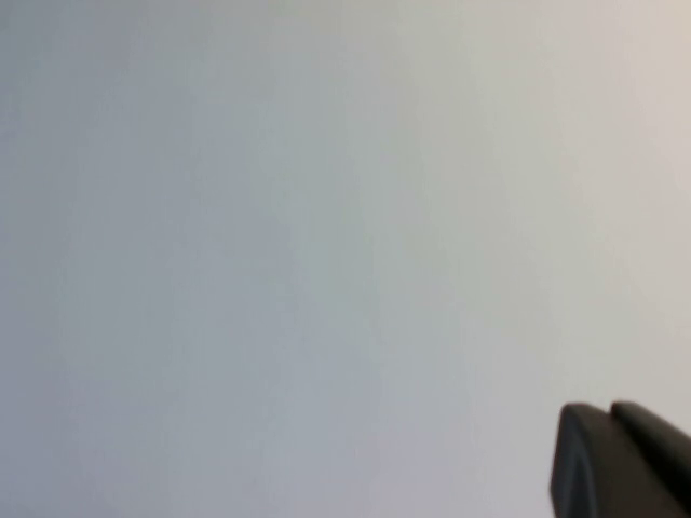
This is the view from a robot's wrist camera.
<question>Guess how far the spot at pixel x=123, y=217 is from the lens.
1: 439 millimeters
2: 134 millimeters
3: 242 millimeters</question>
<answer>1</answer>
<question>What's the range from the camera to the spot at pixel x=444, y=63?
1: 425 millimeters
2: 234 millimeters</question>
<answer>1</answer>
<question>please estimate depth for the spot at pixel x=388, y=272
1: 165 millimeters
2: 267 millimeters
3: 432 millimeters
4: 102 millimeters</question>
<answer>3</answer>
